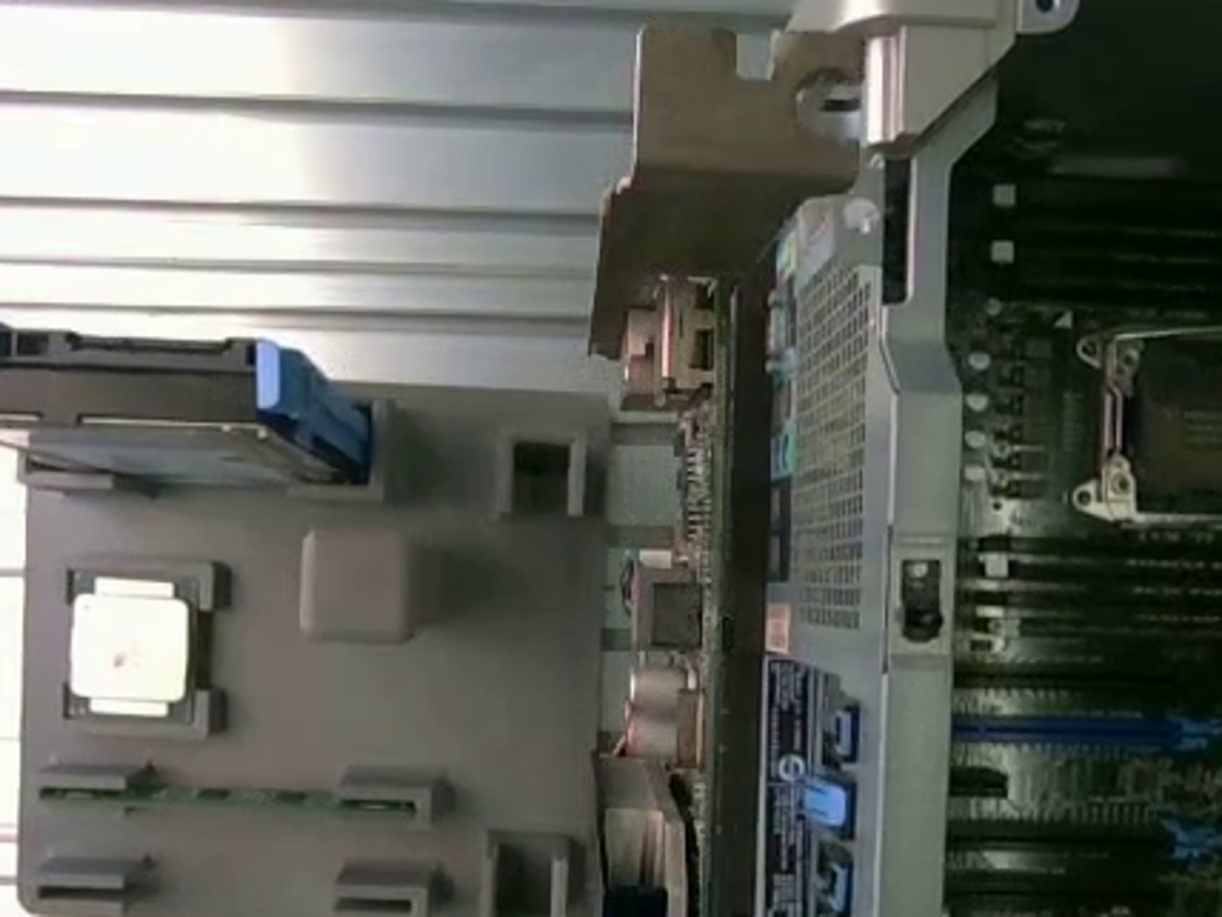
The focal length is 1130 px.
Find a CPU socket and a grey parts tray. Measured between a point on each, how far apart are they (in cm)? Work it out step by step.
CPU socket: pixel (1209, 407), depth ≈ 42.0 cm
Grey parts tray: pixel (315, 704), depth ≈ 43.0 cm
Difference in the image plane ≈ 35.6 cm
Depth difference = 43.0 - 42.0 = 1.0 cm
Total distance = sqrt(difference in the image plane^2 + depth difference^2) = sqrt(35.6^2 + 1.0^2) = 35.6 cm
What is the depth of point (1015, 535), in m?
0.420
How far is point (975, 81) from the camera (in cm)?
27.1
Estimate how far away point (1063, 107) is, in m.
0.357
